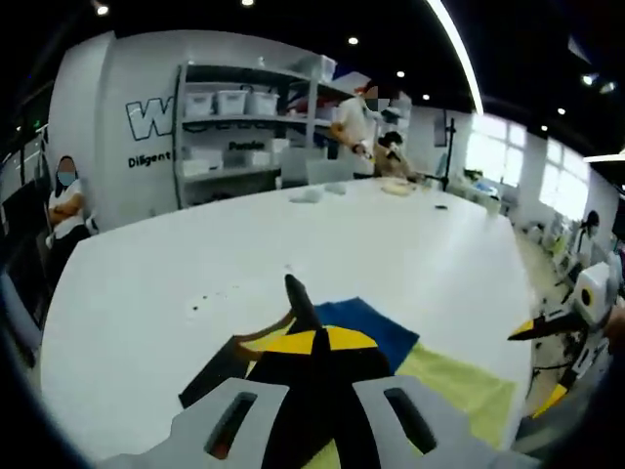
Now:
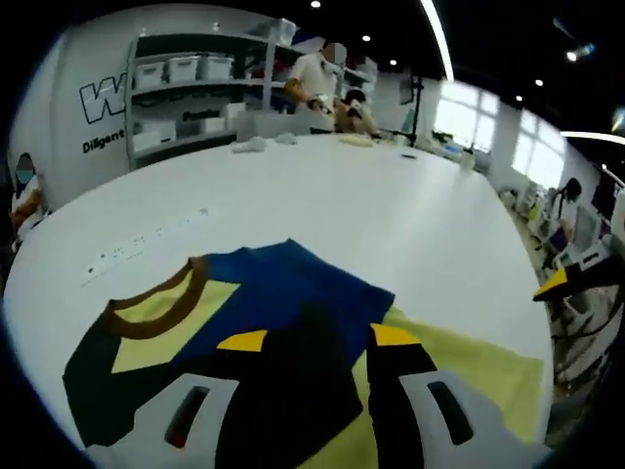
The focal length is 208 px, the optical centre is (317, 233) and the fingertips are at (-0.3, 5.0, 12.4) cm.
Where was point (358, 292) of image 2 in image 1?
[395, 334]
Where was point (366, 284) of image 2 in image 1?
[401, 328]
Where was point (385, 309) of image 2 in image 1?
[411, 346]
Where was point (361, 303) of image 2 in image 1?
[398, 340]
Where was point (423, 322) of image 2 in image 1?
[435, 352]
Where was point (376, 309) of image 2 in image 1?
[405, 347]
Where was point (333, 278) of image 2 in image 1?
[379, 323]
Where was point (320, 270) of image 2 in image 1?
[372, 317]
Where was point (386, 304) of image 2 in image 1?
[412, 343]
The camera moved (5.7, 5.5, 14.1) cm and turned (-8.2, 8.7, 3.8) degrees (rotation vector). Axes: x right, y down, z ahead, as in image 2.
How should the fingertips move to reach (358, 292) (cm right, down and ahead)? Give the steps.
Match in image 1: (395, 334)
Lens distortion: too large to triangulate
Depth ≈ 18.8 cm
Right of the camera ≈ 4.0 cm
Down from the camera ≈ 5.5 cm
Offset = (right, down, depth) - fingertips = (4.0, 5.5, 18.8) - (-0.3, 5.0, 12.4) = (4.3, 0.5, 6.4) cm
If I closed now, would that point be between the fingertips? no
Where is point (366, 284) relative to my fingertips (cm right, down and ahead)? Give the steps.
Match in image 1: (401, 328)
Lens distortion: too large to triangulate
Depth ≈ 19.3 cm
Right of the camera ≈ 4.8 cm
Down from the camera ≈ 4.9 cm
Offset = (right, down, depth) - fingertips = (4.8, 4.9, 19.3) - (-0.3, 5.0, 12.4) = (5.1, -0.1, 6.9) cm
If I closed now, would that point be between the fingertips? no
